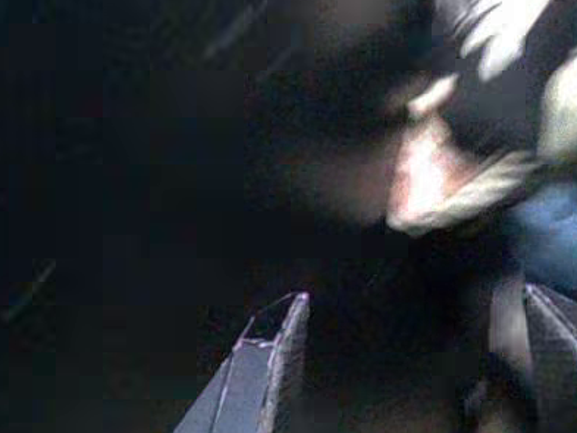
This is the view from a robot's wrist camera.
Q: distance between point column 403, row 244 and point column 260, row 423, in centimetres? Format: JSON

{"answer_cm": 21.7}

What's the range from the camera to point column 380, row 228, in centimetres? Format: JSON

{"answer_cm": 25.7}

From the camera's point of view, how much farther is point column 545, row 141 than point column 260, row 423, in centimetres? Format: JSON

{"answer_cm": 13.9}

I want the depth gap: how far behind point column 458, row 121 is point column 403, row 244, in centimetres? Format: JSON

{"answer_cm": 3.8}

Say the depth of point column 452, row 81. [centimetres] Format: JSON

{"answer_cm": 25.1}

